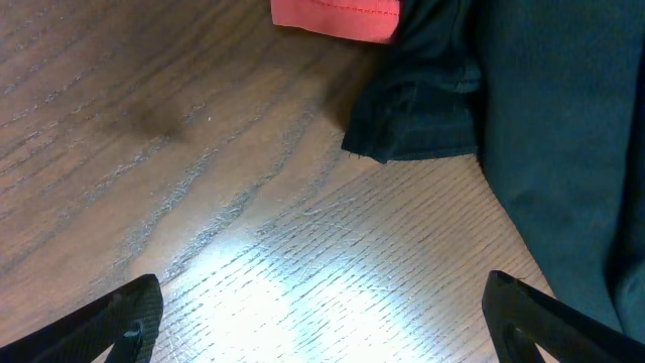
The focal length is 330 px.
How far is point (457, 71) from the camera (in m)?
0.14
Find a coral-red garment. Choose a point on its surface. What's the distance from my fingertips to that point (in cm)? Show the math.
Where the fingertips would meet: at (318, 300), depth ≈ 9.5 cm
Coral-red garment: at (353, 19), depth ≈ 14.0 cm
Ahead = object depth - fingertip depth = 14.0 - 9.5 = 4.5 cm
Right of the fingertips ≈ 1.5 cm
Down from the fingertips ≈ -10.4 cm
Distance = √(ahead² + right² + down²) = √(4.5² + 1.5² + (-10.4)²) = 11.4 cm
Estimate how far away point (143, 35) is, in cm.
13.9
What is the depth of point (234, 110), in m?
0.15
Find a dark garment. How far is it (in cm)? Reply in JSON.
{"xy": [560, 46], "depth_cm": 14.4}
